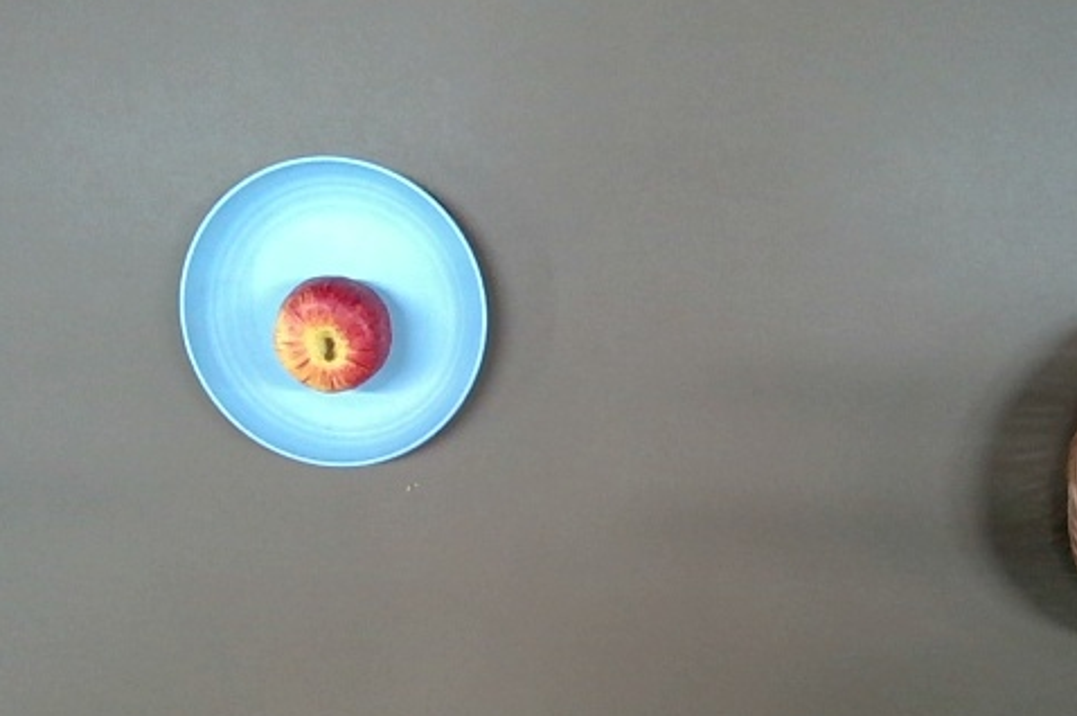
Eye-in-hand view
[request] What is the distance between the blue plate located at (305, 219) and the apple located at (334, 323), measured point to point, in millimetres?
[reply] 91 millimetres
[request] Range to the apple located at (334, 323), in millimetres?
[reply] 524 millimetres
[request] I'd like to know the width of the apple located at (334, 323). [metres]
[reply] 0.069 metres
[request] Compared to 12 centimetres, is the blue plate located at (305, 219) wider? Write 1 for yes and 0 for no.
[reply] 1
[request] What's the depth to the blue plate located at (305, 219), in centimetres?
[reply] 56.6 centimetres
